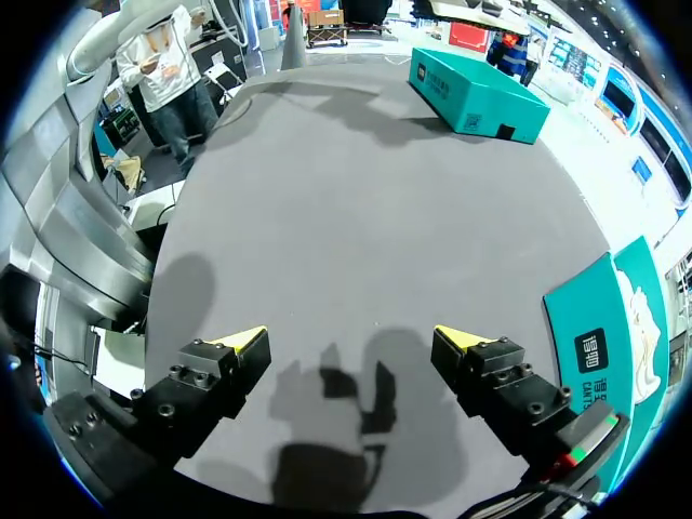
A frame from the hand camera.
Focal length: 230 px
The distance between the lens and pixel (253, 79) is 27.8 inches.
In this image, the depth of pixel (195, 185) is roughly 14.9 inches.
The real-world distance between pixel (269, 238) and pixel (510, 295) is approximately 13.9 inches.
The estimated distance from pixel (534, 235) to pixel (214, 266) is 20.6 inches.
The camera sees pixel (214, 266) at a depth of 11.4 inches.
